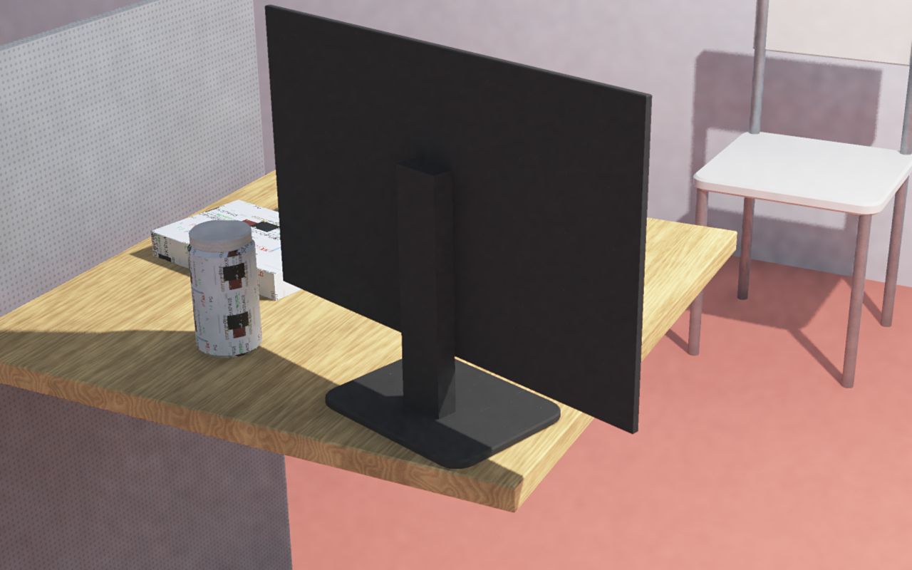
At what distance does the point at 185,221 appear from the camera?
6.505 feet

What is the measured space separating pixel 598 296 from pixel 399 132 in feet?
0.94

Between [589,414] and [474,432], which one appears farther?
[474,432]

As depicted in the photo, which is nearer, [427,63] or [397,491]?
[427,63]

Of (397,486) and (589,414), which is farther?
(397,486)

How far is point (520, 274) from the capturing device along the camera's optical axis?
4.566ft

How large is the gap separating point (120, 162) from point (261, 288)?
1.155ft

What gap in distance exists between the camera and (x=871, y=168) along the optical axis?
339.3 centimetres

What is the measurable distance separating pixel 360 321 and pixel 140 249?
0.41 m

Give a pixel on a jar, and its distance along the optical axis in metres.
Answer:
(224,288), 1.632 metres

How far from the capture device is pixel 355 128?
1.51 metres

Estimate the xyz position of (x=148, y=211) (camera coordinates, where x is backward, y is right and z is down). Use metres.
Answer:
(-2.112, -0.452, -0.107)

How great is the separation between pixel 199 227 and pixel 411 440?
15.06 inches

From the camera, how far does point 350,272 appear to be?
62.63 inches

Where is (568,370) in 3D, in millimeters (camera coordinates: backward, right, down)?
(-1381, 109, 82)

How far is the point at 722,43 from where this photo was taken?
3.91m

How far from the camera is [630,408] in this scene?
4.382ft

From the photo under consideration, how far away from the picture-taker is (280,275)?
71.49 inches
